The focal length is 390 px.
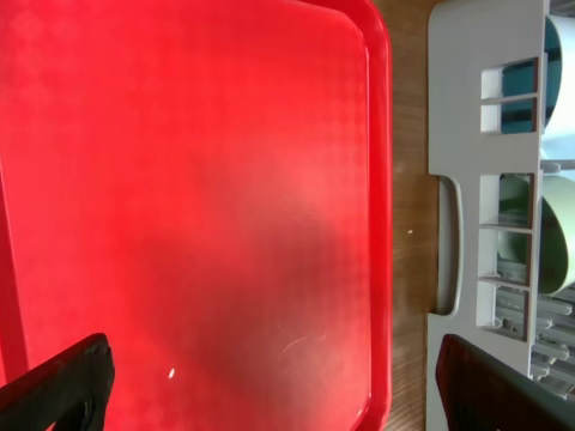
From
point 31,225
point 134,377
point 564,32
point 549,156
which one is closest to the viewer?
point 31,225

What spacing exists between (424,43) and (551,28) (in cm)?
10.8

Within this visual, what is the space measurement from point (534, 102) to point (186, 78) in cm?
28.2

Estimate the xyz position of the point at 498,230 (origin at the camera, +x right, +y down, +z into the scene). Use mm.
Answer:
(196, 14, 363)

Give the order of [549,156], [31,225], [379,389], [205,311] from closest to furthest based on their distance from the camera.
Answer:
[31,225] < [205,311] < [379,389] < [549,156]

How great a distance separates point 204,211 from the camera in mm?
264

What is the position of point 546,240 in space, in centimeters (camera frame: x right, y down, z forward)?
(22.5, 2.1, 34.0)

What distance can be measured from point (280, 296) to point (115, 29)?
0.21 m

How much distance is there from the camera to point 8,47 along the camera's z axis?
0.19 metres

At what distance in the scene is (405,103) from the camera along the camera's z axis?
1.248 feet

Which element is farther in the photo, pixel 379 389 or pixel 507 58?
pixel 379 389

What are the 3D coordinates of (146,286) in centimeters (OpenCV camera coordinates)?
(-9.0, 4.5, 24.5)

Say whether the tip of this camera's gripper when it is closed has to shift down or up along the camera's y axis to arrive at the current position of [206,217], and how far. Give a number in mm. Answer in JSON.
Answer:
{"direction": "up", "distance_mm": 33}

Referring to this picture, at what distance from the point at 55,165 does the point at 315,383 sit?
0.872 ft

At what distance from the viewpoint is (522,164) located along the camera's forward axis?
33.9 cm

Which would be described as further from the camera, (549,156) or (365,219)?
(549,156)

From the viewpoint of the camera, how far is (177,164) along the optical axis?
25.0 centimetres

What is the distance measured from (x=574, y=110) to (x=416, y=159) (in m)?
0.13

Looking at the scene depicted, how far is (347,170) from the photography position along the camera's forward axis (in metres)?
0.34

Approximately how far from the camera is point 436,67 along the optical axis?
0.39 m

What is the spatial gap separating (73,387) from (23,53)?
0.633 feet

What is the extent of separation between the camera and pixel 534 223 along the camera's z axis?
337 mm

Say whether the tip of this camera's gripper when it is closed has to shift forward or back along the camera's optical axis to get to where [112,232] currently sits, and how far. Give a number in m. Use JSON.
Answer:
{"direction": "forward", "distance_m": 0.135}

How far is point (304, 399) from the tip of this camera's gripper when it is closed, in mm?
270

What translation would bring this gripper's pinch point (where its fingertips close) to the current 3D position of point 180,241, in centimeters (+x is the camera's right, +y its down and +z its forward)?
(-6.8, -1.7, 16.1)

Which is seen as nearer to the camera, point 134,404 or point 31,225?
point 31,225

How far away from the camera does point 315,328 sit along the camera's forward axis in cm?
33.3
